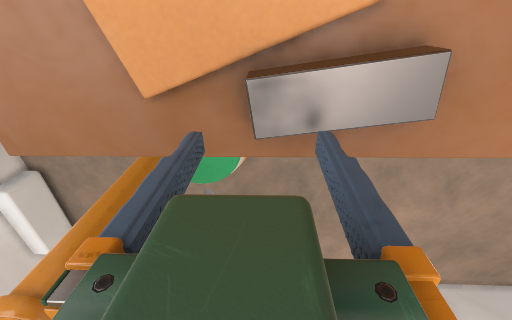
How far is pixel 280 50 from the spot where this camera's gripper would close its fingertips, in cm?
7.8

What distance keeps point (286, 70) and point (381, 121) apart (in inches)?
3.27

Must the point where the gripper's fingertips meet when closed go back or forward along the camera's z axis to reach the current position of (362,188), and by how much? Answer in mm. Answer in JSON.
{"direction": "back", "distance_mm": 65}

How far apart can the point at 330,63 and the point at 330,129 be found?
4.9 cm

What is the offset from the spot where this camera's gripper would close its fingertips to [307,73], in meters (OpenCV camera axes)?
(0.034, -0.048, -0.004)

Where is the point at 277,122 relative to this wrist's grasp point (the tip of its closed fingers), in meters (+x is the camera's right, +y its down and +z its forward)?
(0.015, -0.017, 0.016)

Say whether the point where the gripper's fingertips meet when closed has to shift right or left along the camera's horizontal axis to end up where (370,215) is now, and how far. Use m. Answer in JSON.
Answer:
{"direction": "right", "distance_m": 0.041}

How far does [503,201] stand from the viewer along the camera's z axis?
3.970ft

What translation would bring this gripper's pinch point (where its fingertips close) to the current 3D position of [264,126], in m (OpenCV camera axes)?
(0.004, -0.014, 0.018)

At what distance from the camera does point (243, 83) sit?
0.654 ft

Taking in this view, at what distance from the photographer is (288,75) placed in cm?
16.6

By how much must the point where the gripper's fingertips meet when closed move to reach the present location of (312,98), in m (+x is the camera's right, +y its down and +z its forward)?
(0.040, -0.033, 0.005)

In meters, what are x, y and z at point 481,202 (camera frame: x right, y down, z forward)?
(1.180, 0.222, 1.220)

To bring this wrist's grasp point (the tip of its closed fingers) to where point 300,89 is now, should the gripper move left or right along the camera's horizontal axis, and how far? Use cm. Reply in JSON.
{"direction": "right", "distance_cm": 3.0}

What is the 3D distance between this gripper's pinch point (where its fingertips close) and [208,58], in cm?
7.9

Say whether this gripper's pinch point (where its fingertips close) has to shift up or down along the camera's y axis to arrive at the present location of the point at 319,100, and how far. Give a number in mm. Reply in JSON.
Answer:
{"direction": "up", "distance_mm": 31}

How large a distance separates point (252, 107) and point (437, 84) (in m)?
0.132

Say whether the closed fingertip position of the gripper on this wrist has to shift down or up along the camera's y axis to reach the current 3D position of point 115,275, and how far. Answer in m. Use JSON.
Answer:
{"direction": "down", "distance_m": 0.042}

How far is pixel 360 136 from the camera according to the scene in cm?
22.0

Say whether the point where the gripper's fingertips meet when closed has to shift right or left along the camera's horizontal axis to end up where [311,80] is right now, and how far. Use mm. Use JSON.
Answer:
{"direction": "right", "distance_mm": 37}
